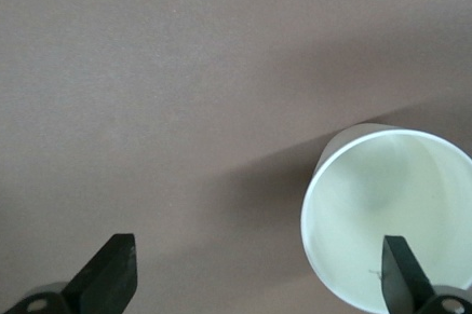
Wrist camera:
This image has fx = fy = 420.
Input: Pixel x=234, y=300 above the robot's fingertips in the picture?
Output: No.
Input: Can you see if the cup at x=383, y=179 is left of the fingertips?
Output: No.
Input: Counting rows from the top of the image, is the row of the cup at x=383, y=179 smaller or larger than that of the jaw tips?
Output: The row number is smaller for the cup at x=383, y=179.
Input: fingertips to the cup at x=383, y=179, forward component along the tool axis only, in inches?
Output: It's 3.2 inches.
